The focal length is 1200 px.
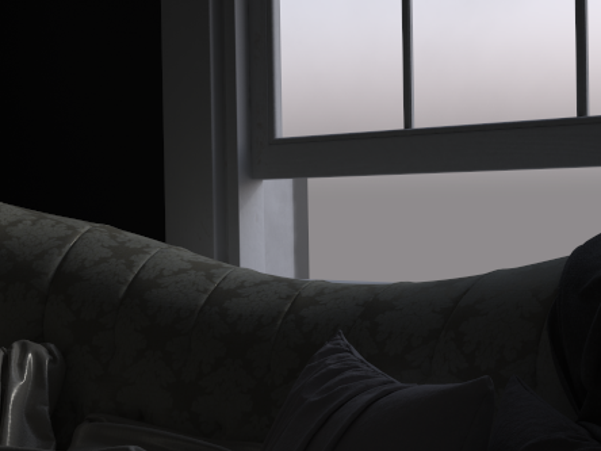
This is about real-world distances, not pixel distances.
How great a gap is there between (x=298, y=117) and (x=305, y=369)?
3.80 feet

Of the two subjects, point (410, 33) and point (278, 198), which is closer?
point (410, 33)

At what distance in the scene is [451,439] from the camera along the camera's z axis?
5.33 ft

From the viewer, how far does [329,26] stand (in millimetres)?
2982

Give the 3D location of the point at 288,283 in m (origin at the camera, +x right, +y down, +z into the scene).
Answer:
(-0.02, 0.12, 2.46)

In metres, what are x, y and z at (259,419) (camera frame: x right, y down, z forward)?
(-0.08, 0.36, 2.25)

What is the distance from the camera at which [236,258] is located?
3088mm

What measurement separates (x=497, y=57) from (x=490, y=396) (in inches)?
48.9

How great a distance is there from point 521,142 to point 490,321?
73 centimetres

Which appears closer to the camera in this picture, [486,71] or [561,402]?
[561,402]

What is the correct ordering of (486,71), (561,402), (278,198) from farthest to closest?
(278,198)
(486,71)
(561,402)

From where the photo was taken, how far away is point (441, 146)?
2759 mm

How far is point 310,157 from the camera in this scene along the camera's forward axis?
118 inches

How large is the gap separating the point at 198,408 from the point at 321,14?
3.70 ft

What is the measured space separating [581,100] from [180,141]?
1076mm

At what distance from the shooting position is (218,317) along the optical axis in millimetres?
2415

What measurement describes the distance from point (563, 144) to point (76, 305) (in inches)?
43.0

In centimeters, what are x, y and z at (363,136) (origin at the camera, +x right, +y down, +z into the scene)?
(15, -21, 290)

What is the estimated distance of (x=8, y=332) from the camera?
265cm

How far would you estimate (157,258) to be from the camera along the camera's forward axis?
104 inches

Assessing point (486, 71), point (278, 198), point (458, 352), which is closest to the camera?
point (458, 352)

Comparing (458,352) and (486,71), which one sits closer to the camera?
(458,352)

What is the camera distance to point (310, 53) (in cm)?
302
